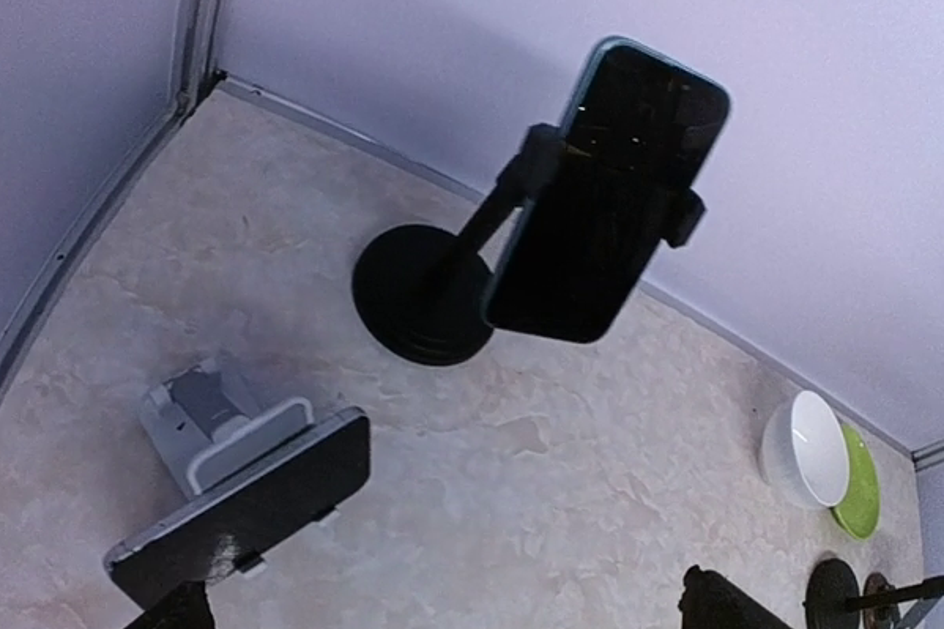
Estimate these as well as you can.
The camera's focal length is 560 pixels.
- In the camera view, is neither 'the gripper is left of the phone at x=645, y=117' nor 'the phone is right of the gripper' false?
= yes
- Which side of the frame, right or left, is free of the phone?
= left
